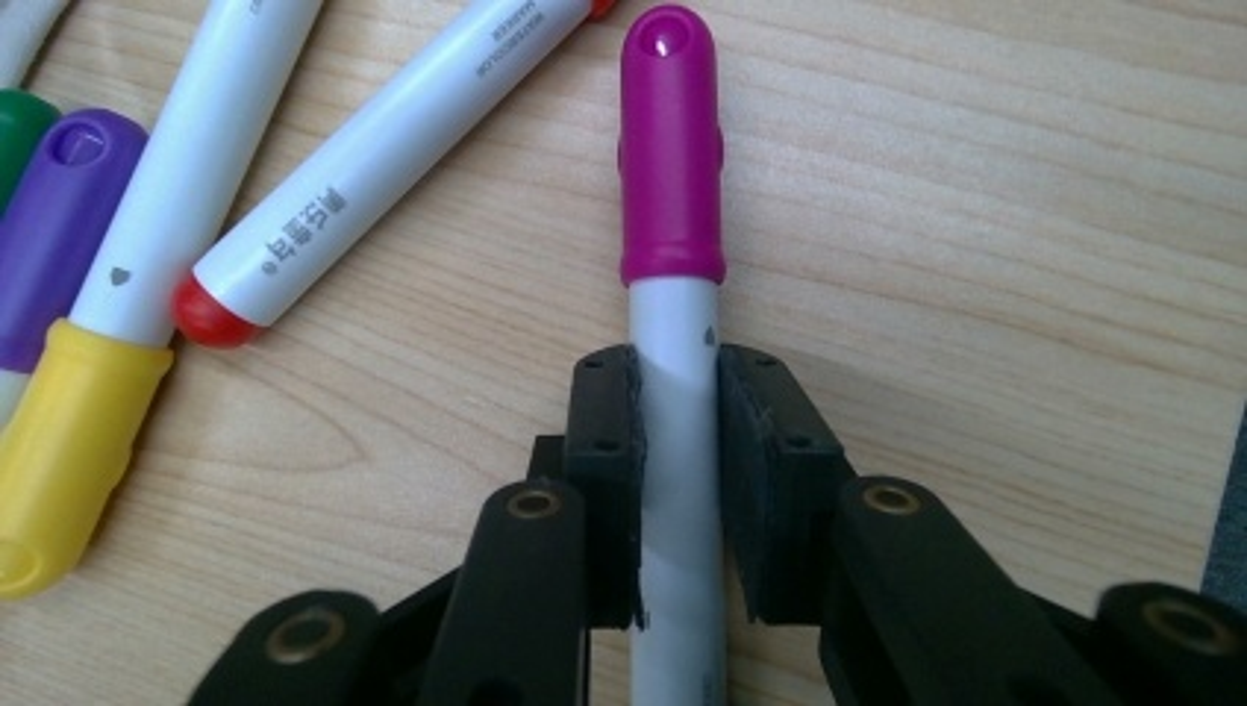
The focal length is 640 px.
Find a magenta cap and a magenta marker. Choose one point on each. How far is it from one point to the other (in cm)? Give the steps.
Magenta cap: pixel (669, 133), depth ≈ 8.5 cm
Magenta marker: pixel (672, 269), depth ≈ 8.5 cm
Offset across the image ≈ 1.8 cm
Depth offset = 8.5 - 8.5 = 0.0 cm
Total distance = √(offset across the image² + depth offset²) = √(1.8² + 0.0²) = 1.8 cm
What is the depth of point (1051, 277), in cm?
11.1
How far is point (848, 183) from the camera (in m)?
0.115
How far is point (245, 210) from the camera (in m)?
0.122
